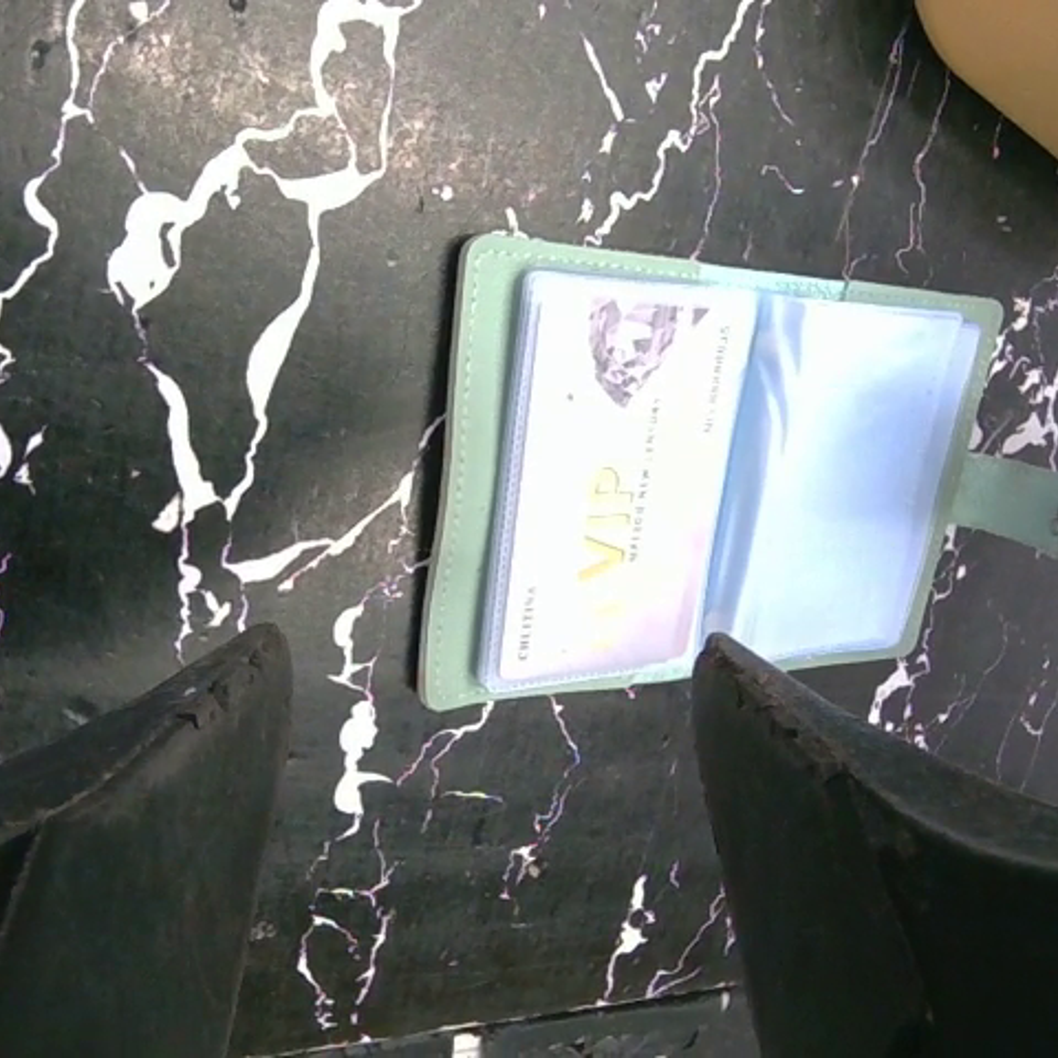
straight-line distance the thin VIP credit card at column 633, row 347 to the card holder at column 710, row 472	38 mm
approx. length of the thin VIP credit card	90 mm
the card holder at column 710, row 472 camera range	225 mm
